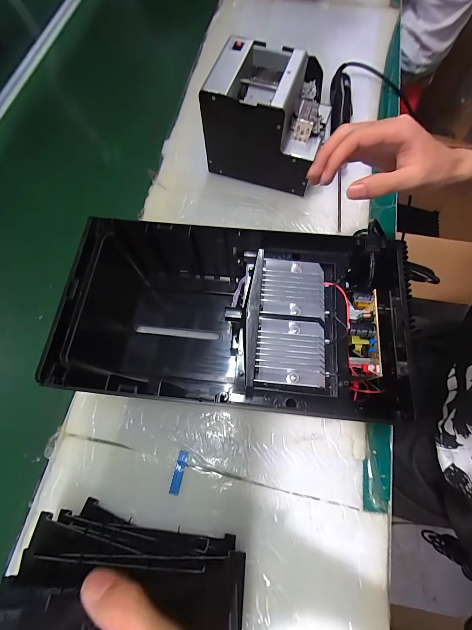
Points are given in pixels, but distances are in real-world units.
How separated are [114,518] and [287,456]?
21.6 cm

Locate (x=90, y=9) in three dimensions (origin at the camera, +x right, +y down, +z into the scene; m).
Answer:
(-0.409, -0.861, 0.774)

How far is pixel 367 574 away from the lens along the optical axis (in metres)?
0.31

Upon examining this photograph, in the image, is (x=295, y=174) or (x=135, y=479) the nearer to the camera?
(x=135, y=479)

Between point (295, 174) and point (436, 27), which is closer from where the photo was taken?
point (295, 174)

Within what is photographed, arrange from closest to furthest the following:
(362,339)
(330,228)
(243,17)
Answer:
(362,339) < (330,228) < (243,17)

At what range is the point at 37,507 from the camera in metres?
0.34

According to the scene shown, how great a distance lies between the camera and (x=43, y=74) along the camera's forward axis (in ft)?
3.12

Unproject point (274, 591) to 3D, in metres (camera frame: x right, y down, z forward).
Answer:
(0.042, 0.308, 0.306)

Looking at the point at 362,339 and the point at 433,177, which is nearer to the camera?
the point at 433,177

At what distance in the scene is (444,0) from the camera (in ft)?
2.61

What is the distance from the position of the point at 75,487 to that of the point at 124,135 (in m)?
1.45

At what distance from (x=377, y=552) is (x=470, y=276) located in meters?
0.87

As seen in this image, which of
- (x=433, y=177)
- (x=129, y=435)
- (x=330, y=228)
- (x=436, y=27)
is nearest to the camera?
(x=433, y=177)

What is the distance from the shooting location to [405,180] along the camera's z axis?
0.24 metres

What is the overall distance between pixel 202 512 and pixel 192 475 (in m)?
0.04

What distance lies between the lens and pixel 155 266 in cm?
40.3

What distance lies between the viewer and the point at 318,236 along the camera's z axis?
0.32 m

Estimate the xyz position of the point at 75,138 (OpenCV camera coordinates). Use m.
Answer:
(-0.727, -0.803, 1.247)

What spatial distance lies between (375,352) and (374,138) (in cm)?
20.8

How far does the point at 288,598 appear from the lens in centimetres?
30.4

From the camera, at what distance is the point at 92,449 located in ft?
1.18

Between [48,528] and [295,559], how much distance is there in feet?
0.89
